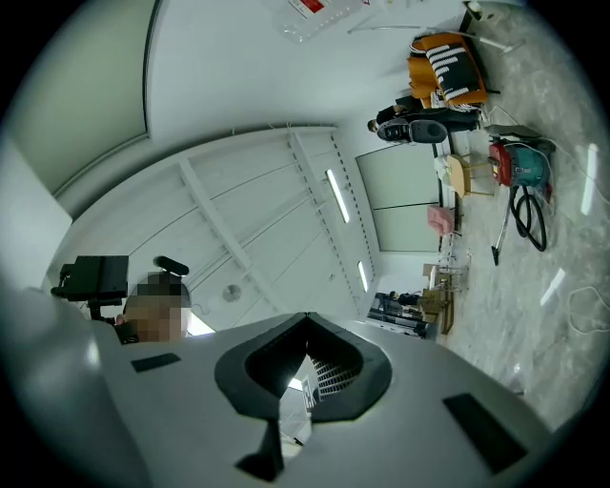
Point (x=232, y=248): more than 100 cm from the lens or not?
Answer: yes
Quick one: point (x=240, y=253) nearer the lens than point (x=327, y=292)?
Answer: yes
Work out how far point (x=264, y=184) is from the camera's viewpoint. [cm]
Answer: 205
am i right that point (x=262, y=306) is further from camera than point (x=206, y=229)
Answer: yes
